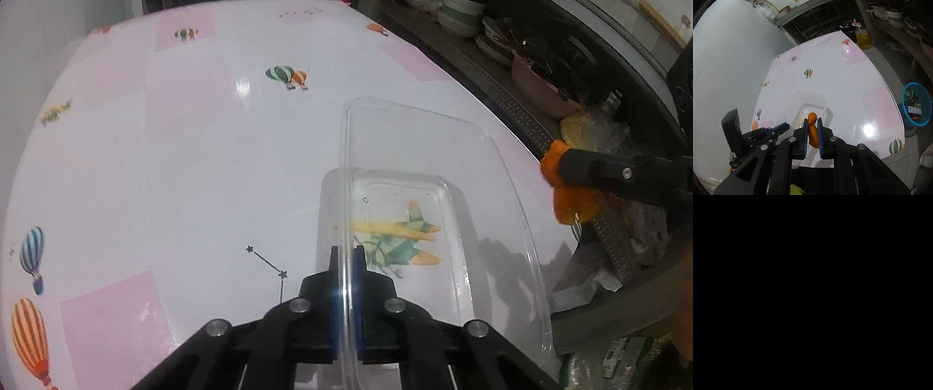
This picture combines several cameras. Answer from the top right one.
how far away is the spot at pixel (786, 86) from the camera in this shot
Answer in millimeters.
379

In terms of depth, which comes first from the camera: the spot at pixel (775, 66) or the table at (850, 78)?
table at (850, 78)

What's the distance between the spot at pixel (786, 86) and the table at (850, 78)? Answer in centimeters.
26.1

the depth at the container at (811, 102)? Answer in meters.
0.263

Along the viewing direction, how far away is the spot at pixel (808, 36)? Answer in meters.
1.397

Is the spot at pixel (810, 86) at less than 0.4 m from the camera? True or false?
true

